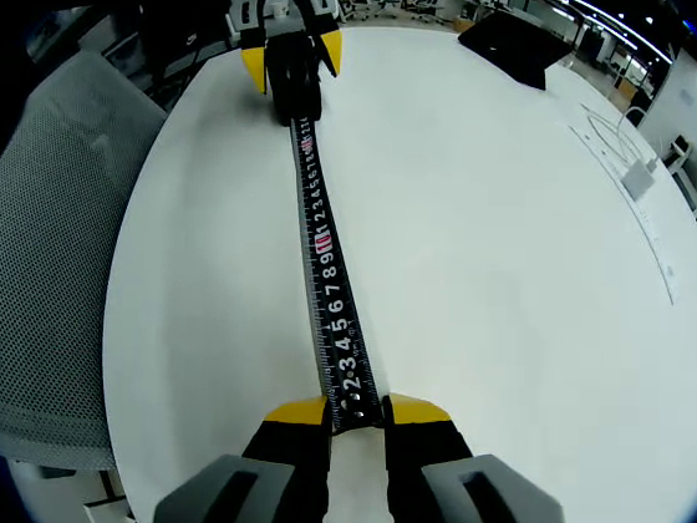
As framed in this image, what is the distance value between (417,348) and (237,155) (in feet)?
0.71

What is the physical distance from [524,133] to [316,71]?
236 millimetres

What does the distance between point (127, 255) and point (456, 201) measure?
27.3cm

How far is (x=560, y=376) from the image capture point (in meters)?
0.12

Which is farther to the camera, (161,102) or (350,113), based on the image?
(161,102)

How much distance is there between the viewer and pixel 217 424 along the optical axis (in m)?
0.12

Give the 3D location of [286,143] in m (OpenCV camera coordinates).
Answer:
(-0.055, -0.105, 0.215)

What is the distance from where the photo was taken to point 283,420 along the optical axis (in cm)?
7.7

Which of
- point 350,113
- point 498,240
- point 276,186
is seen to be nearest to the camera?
point 498,240

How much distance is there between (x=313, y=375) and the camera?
0.427ft

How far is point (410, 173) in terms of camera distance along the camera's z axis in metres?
0.19

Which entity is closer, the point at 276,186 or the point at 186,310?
the point at 186,310

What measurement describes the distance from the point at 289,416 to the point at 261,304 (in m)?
0.08

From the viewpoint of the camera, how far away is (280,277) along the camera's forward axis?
157 millimetres

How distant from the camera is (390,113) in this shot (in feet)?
0.77

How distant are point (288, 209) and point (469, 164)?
15.4 centimetres

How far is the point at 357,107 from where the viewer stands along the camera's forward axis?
24.0 cm

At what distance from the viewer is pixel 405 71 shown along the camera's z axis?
0.29 m

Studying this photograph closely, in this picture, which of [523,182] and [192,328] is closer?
[192,328]

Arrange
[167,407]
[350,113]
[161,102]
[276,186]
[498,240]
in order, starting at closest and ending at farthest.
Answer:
[167,407] → [498,240] → [276,186] → [350,113] → [161,102]

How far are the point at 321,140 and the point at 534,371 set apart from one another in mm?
240

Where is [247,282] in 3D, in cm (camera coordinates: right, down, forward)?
(-6.3, 1.2, 15.6)

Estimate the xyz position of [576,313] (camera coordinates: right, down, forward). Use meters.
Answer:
(0.168, 0.035, 0.138)
